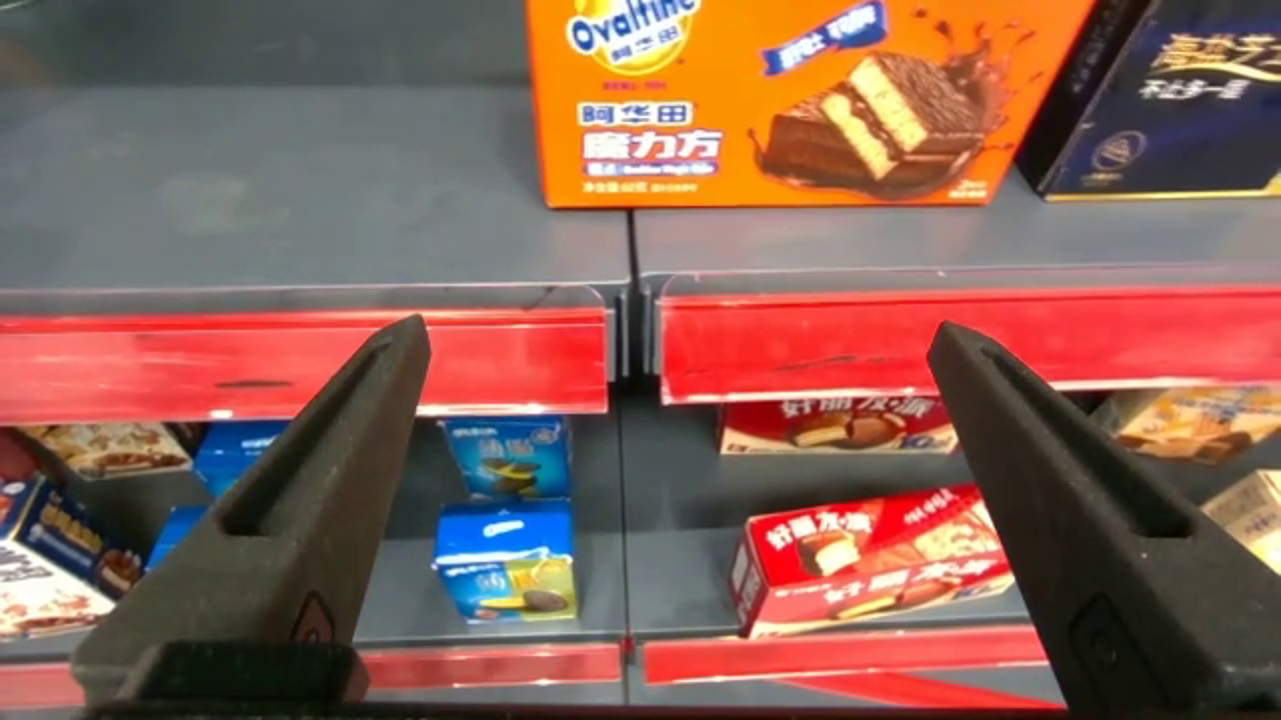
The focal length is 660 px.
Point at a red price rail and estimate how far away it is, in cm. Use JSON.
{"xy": [1123, 291], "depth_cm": 23.3}
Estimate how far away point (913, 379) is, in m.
0.25
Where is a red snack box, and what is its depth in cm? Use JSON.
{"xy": [843, 563], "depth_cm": 47.1}
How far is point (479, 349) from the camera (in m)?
0.24
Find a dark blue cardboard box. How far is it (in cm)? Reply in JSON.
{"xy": [1157, 121], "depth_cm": 23.8}
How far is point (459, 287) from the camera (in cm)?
23.4
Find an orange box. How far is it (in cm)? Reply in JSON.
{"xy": [717, 101], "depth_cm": 22.3}
